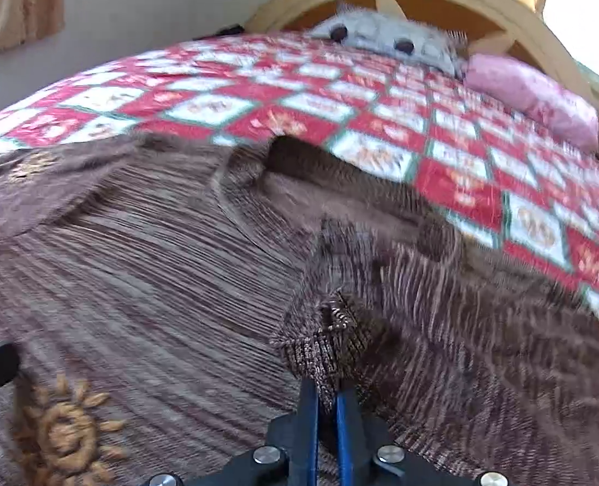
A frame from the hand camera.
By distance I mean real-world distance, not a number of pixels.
[request] how far the spot at [362, 163] from the spot at [423, 168]
Reply in plain English.
[reply] About 2.7 inches.
[request] Guess how far the spot at [72, 149] is from the lens. Reply in plain English.
[reply] 10.6 inches.
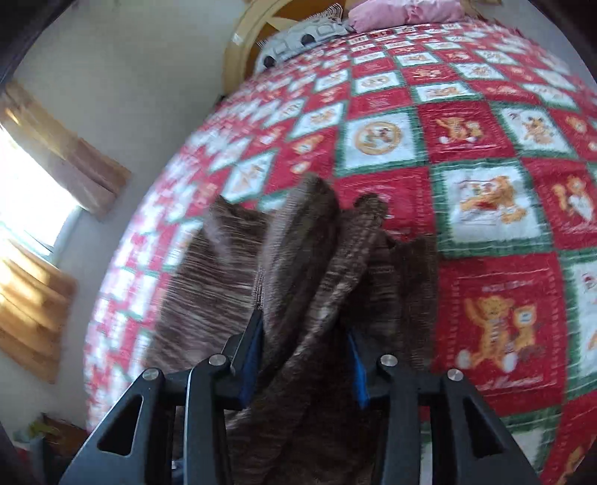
[request] how far the spot at [293, 410] from the spot at [310, 163]
Reply in plain English.
[reply] About 9.2 inches.
[request] Guess how far the spot at [293, 410] is from the lens. Reply in plain English.
[reply] 3.7 inches.
